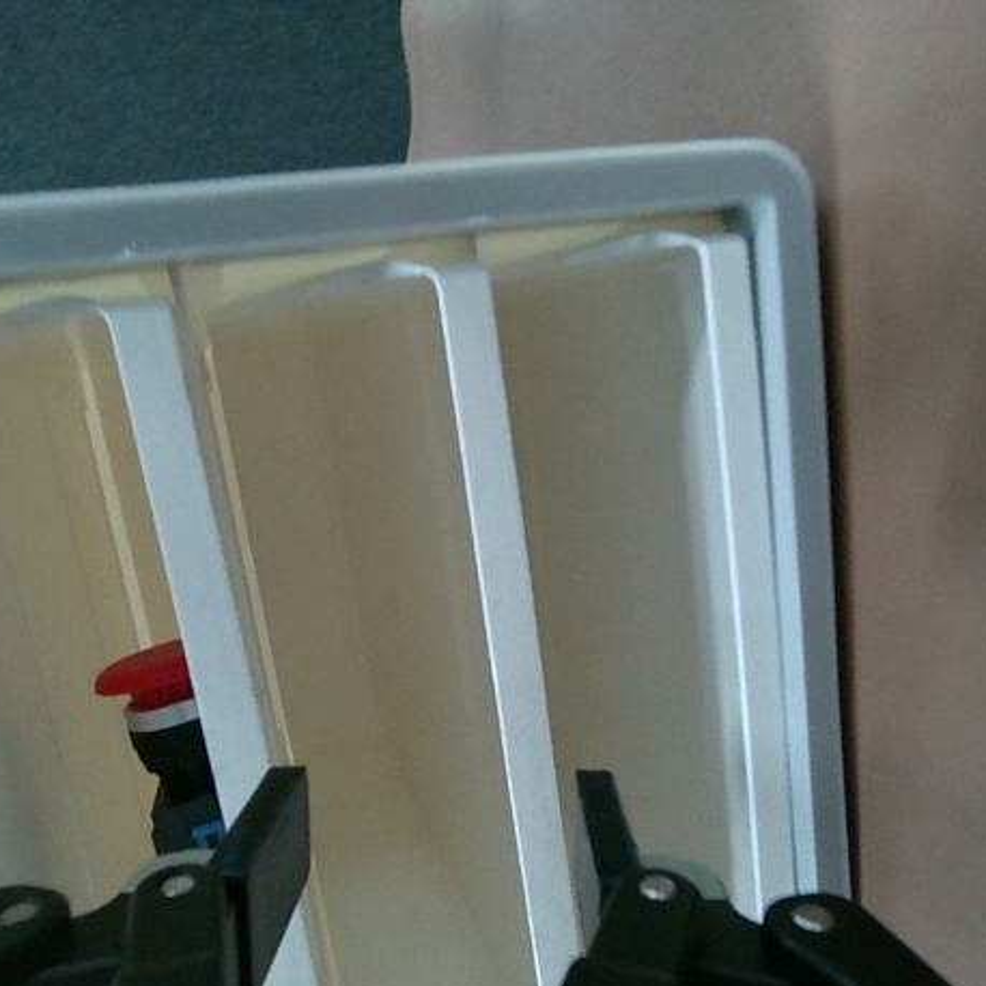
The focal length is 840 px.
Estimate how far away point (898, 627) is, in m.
0.203
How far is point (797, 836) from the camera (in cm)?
23.4
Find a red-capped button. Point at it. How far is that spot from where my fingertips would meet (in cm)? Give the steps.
Where the fingertips would meet: pixel (436, 841), depth ≈ 16.4 cm
Red-capped button: pixel (153, 677), depth ≈ 21.8 cm
Ahead = object depth − fingertip depth = 21.8 − 16.4 = 5.4 cm
Right of the fingertips ≈ -7.7 cm
Down from the fingertips ≈ -2.3 cm
Straight-line distance = √(ahead² + right² + down²) = √(5.4² + (-7.7)² + (-2.3)²) = 9.7 cm
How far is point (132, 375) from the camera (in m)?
0.165
